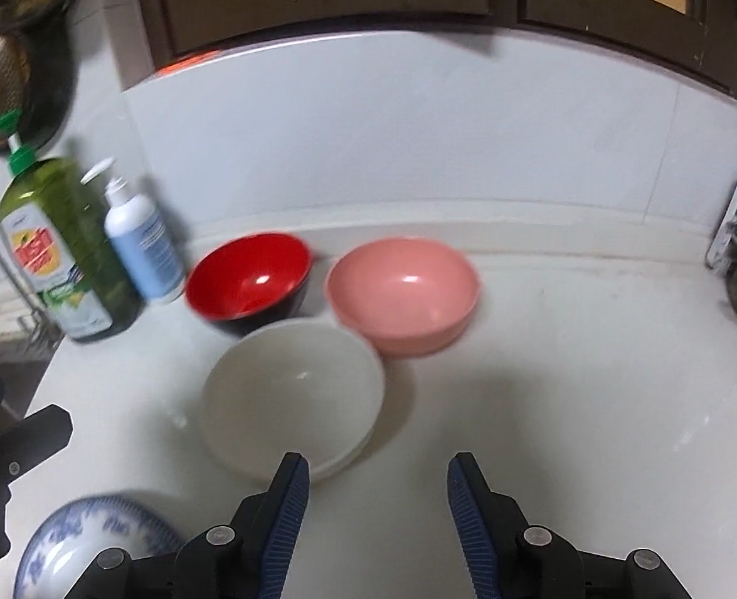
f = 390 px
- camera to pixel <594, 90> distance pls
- around 29.6 cm
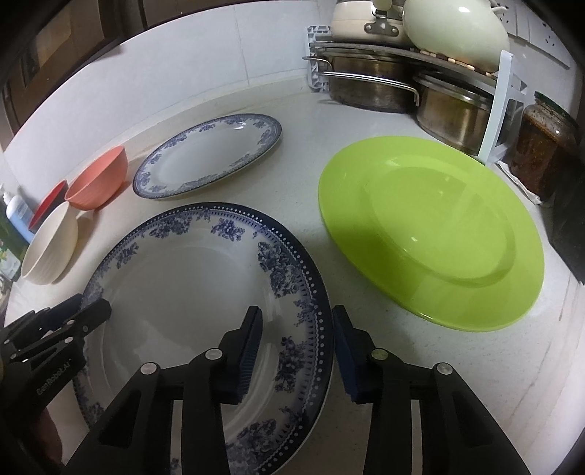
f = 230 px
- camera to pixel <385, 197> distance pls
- around 17.6 cm
